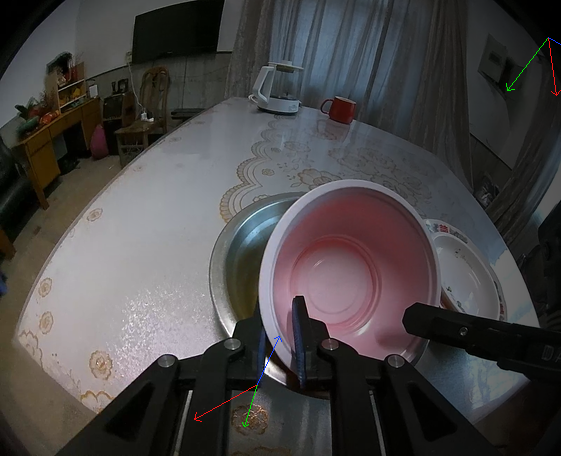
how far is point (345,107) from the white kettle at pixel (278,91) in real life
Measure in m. 0.24 m
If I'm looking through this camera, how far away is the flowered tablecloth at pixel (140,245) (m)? 0.19 m
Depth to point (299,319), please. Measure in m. 0.09 m
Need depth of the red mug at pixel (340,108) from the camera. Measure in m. 0.61 m
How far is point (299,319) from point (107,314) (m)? 0.17 m
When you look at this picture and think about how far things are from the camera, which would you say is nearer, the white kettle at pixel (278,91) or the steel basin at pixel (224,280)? the steel basin
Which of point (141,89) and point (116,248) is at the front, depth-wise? point (116,248)
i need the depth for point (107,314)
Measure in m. 0.14 m
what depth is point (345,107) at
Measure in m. 0.60 m
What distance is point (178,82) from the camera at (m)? 1.47 m
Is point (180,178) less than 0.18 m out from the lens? no
